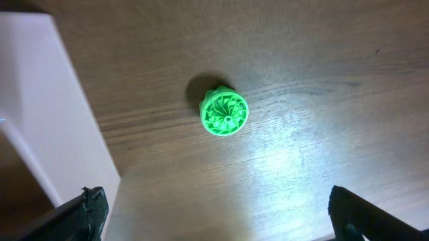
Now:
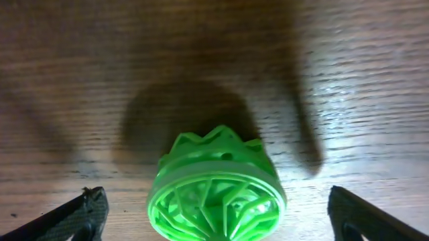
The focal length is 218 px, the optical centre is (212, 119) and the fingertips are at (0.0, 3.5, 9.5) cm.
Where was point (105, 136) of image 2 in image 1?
[178, 95]
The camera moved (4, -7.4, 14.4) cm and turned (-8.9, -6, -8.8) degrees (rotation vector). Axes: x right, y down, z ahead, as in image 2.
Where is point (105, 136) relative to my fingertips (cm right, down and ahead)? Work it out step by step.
Same point in image 1: (178, 95)
Lens distortion: small
Without the rotation = (178, 95) rotated by (8.9, 6, 8.8) degrees = (207, 57)
Parallax in x = 207 - 105 = 102 px
Pixels from centre = 207 - 212 = -5 px
Depth = (focal length * move right - pixels from centre * move ahead) / parallax = (218 * 4 - (-5) * 14.4) / 102 = (872 - (-72)) / 102 = 944 / 102 = 9.3 cm
Right of the camera = (x - centre x) * depth / focal length = (105 - 212) * 9.3 / 218 = -4.6 cm
Down from the camera = (y - centre y) * depth / focal length = (136 - 119) * 9.3 / 218 = 0.7 cm
Offset = (right, down, depth) - fingertips = (-4.6, 0.7, 9.3) - (0.0, 3.5, 9.5) = (-4.6, -2.8, -0.2) cm
Between the fingers? no
